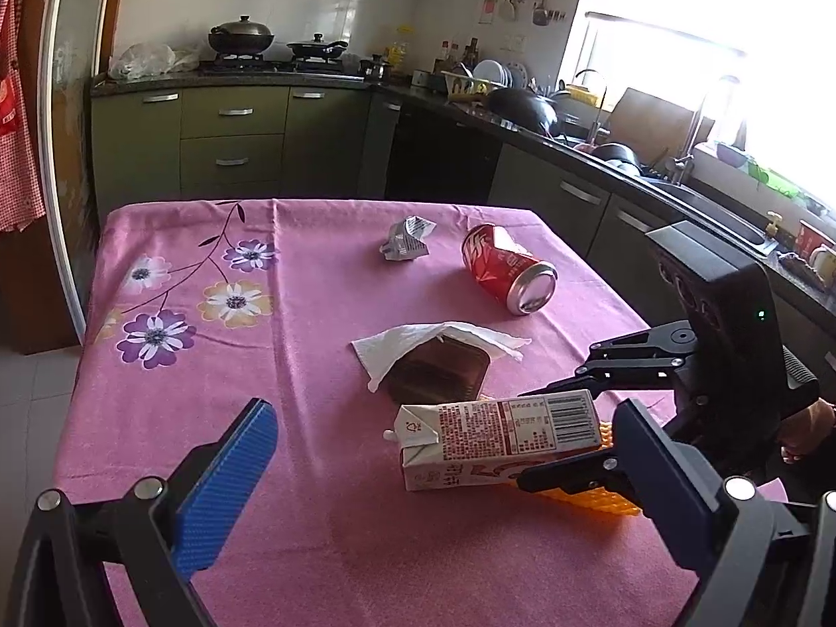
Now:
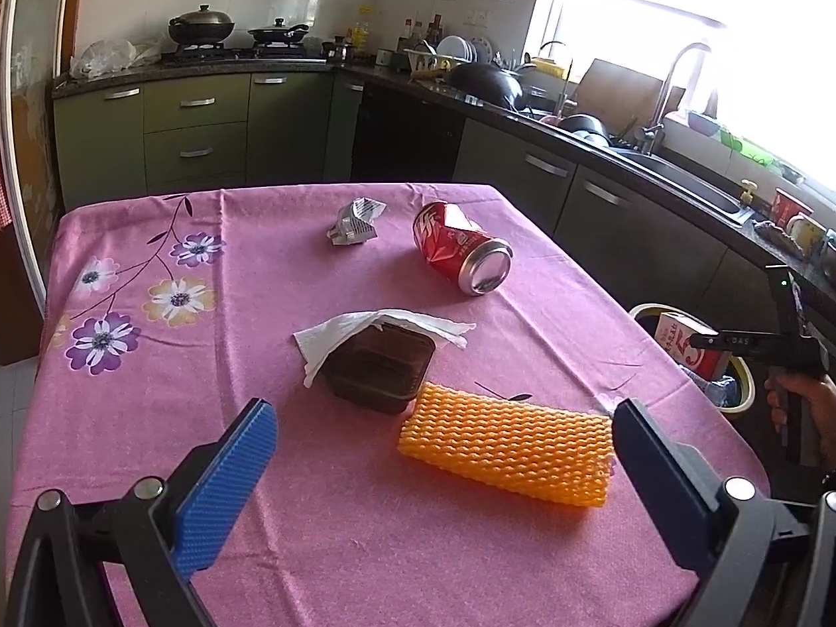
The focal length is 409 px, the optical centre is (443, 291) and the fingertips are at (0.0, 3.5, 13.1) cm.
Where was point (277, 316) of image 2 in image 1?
[334, 324]
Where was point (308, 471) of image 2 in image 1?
[370, 470]
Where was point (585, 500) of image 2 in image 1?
[622, 509]
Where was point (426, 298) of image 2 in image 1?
[476, 315]
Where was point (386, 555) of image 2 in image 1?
[443, 550]
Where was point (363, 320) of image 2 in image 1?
[428, 331]
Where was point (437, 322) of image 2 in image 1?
[497, 336]
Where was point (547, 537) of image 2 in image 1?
[589, 538]
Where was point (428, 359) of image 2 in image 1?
[483, 371]
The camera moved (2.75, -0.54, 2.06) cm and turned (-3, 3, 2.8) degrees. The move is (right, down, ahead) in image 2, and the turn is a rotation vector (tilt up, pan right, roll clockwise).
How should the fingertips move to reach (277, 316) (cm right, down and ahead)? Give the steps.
Same point in image 1: (334, 324)
Lens distortion: too large to triangulate
Estimated depth ~ 32.4 cm
Right of the camera ~ -14.0 cm
Down from the camera ~ 2.1 cm
From the fingertips = (right, down, depth) - fingertips = (-14.0, 2.1, 32.4) - (0.0, 3.5, 13.1) = (-14.0, -1.4, 19.3) cm
Between the fingers? no
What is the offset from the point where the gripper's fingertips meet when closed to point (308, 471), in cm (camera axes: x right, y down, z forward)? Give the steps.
Same point in image 1: (370, 470)
Lens distortion: too large to triangulate
Estimated depth ~ 21.9 cm
Right of the camera ~ -8.1 cm
Down from the camera ~ 10.8 cm
From the fingertips = (right, down, depth) - fingertips = (-8.1, 10.8, 21.9) - (0.0, 3.5, 13.1) = (-8.1, 7.3, 8.8) cm
Between the fingers? no
